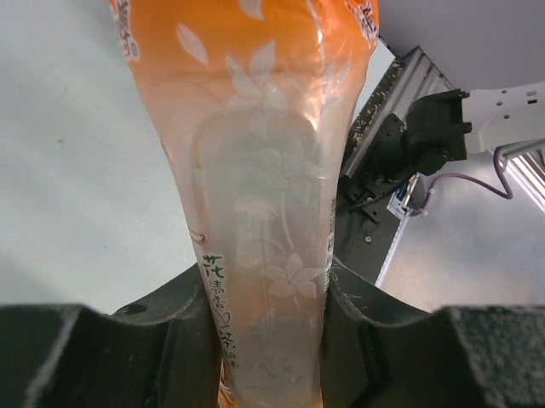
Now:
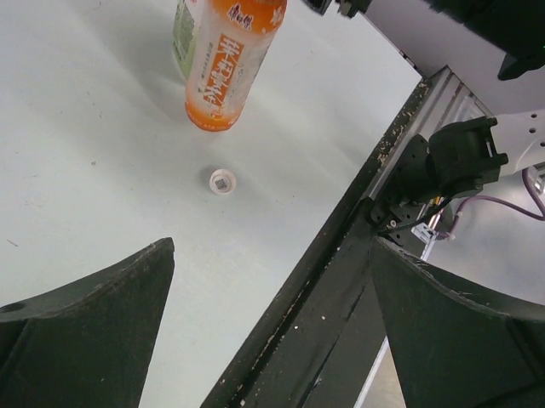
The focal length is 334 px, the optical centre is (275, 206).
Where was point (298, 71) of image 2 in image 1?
hidden
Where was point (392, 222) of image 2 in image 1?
[368, 199]
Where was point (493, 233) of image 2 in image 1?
[462, 209]
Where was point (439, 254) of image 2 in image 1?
[413, 229]
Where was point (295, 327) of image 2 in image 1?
hidden
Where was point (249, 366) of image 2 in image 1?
hidden
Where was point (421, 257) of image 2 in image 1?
[397, 233]
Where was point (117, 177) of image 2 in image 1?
[89, 155]
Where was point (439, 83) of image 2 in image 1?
[411, 63]
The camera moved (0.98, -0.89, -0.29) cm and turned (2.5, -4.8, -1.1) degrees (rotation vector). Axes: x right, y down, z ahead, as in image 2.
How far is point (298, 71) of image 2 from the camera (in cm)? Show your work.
Match in image 1: hidden, so can't triangulate
Estimated depth ≈ 50.2 cm
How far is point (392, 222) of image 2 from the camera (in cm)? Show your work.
Match in image 1: (368, 199)
Lens distortion: small
Without the rotation = (368, 199) rotated by (-2.5, 4.8, 1.1) degrees = (399, 216)
Shift in x = 399 - 392 = 7 px, too small to triangulate
Estimated depth ≈ 47.4 cm
